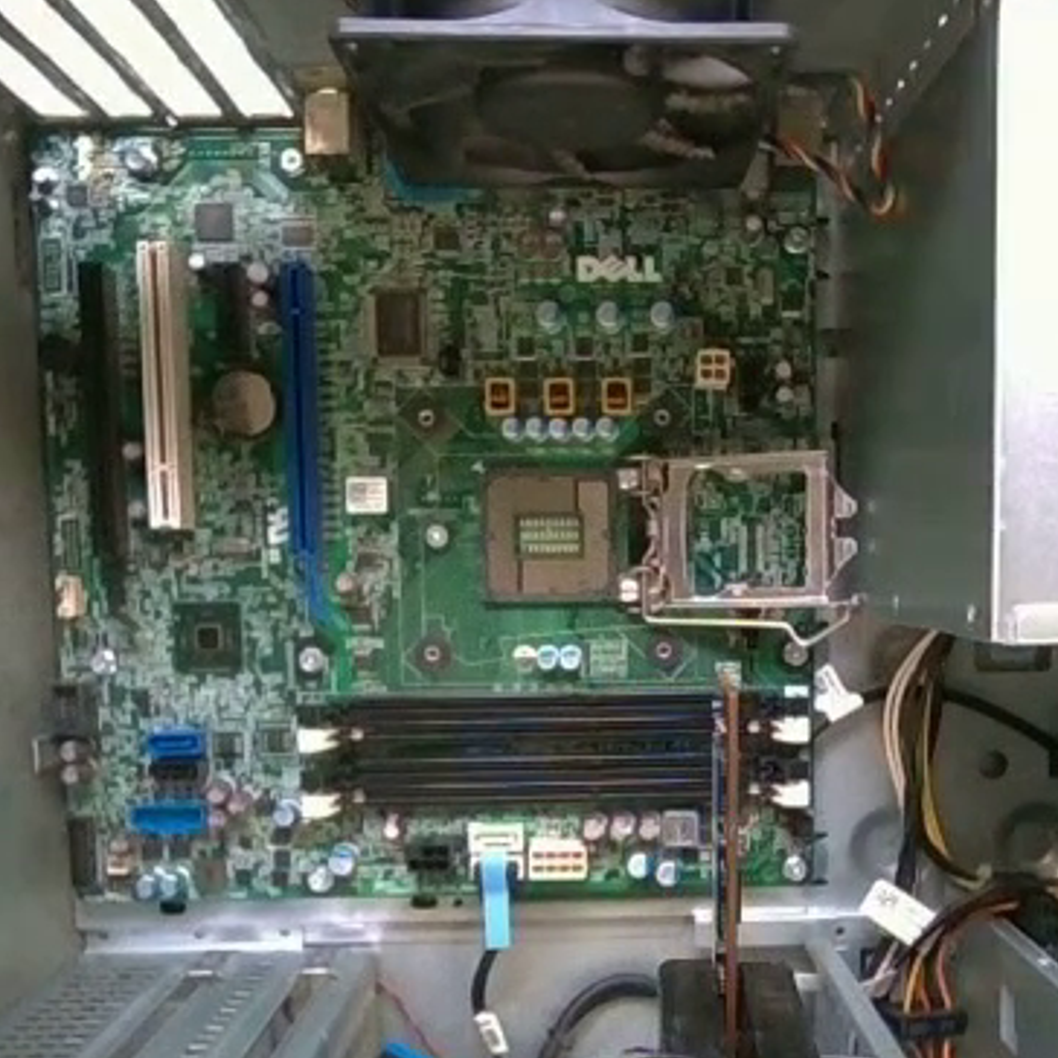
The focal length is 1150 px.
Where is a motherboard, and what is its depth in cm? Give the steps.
Location: (440, 483)
Edge pixels: (52, 522), (837, 510)
Size in the image = √((837 − 52)² + (522 − 510)²) = 785 px
True size ≈ 24.7 cm
Distance = focal length × true size ÷ size in the image = 1150 × 24.7 ÷ 785 = 36.2 cm
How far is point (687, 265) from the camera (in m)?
0.36
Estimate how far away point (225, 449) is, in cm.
36.3
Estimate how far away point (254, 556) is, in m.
0.37
